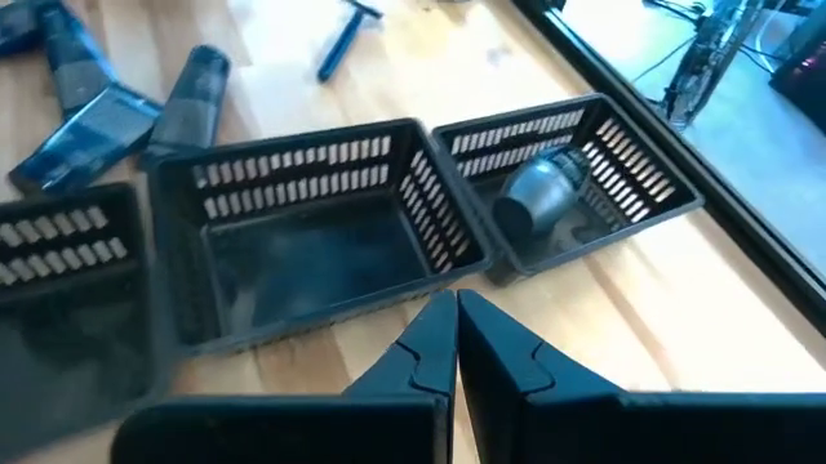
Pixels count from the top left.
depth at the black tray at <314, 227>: 0.27 metres.
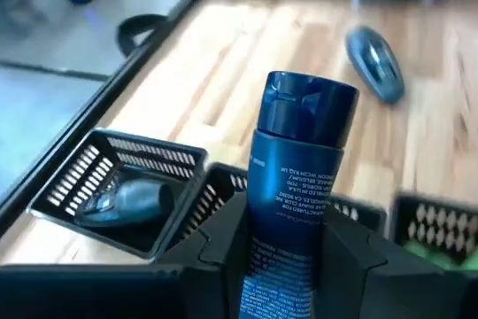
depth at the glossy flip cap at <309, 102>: 0.08 metres.
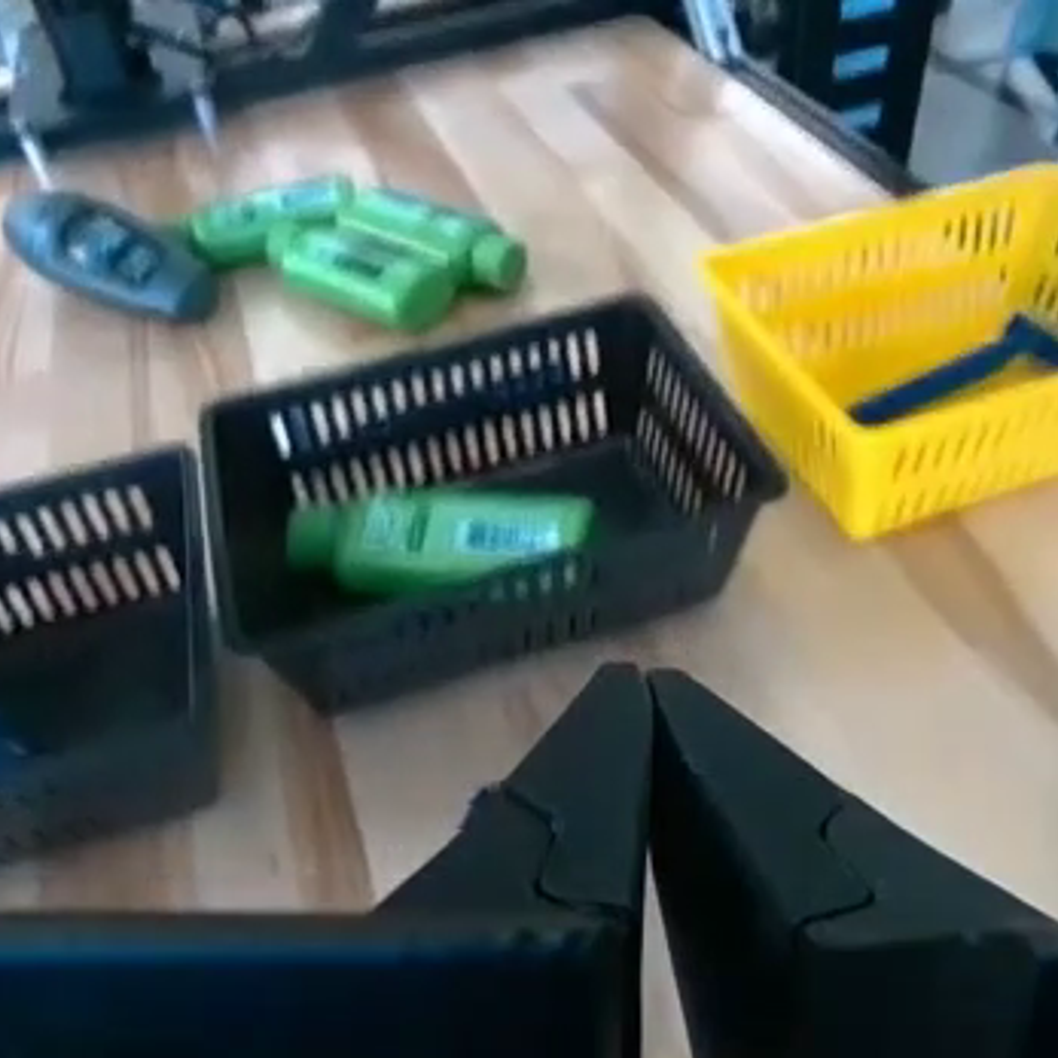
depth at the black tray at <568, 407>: 0.36 metres.
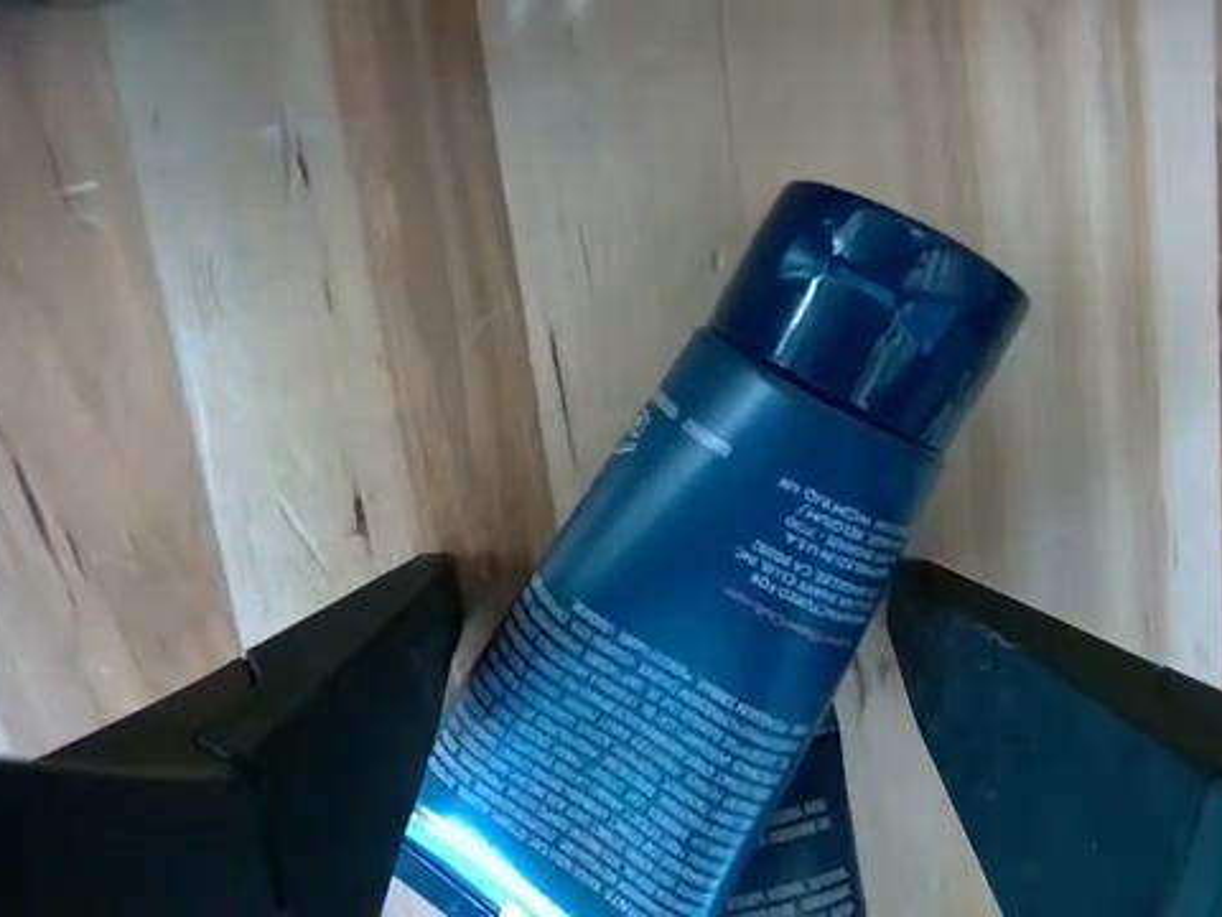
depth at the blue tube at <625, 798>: 0.09 metres.
